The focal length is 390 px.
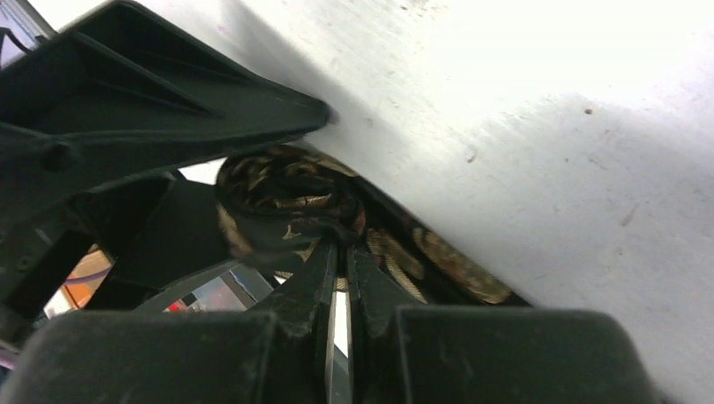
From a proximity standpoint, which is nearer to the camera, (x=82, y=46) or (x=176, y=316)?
(x=176, y=316)

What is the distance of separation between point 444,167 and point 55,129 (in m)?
0.12

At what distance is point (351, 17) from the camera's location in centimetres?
11.1

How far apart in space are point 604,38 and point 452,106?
0.124 feet

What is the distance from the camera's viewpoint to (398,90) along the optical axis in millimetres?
113

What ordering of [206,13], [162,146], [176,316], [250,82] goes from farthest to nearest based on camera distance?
[206,13], [250,82], [162,146], [176,316]

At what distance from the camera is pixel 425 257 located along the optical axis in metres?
0.14

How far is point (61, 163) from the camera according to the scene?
9.8cm

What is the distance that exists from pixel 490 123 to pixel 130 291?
15.0 centimetres

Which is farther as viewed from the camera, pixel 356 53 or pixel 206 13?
pixel 206 13

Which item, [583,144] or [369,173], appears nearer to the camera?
[583,144]

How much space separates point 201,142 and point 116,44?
51 mm

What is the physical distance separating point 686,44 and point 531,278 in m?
0.07

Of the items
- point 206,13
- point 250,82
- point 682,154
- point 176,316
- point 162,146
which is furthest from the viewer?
point 206,13

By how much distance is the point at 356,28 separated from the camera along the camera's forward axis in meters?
0.11

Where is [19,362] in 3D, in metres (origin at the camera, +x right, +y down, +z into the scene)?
(-0.028, 0.013, 0.031)

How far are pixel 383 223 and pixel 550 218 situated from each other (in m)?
0.06

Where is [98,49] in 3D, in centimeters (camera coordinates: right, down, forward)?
(-8.0, -4.7, 11.5)

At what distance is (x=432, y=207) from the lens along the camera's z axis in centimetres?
13.0

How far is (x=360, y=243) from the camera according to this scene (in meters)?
0.14

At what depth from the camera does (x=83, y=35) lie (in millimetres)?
115

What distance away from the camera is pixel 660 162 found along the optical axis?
0.248ft

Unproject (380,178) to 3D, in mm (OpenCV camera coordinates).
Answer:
(9, -9, 141)
